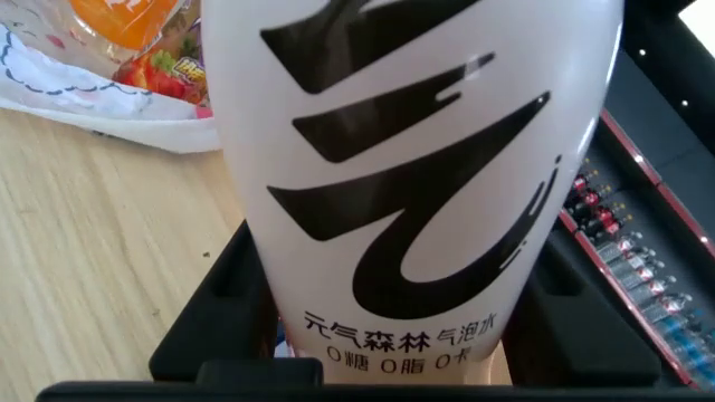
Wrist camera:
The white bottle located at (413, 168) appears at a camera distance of 0.06 metres.
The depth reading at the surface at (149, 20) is 0.31 metres.
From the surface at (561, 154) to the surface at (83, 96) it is 0.27 metres.
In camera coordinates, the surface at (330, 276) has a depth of 0.07 metres.
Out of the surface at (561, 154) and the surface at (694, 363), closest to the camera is the surface at (561, 154).
